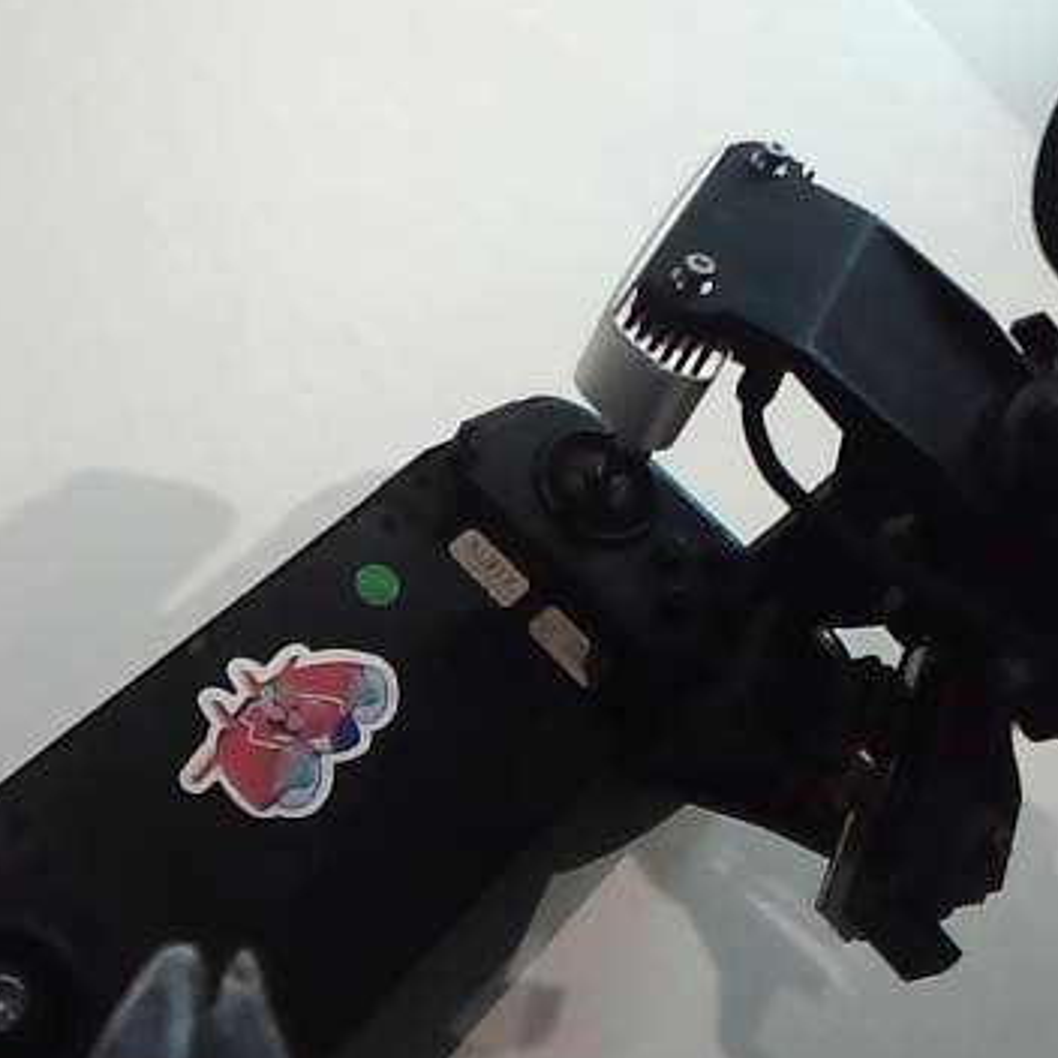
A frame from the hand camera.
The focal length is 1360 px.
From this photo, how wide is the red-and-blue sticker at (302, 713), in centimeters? ~3.7 centimeters
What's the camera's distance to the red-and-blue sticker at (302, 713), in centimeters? ~29.1 centimeters
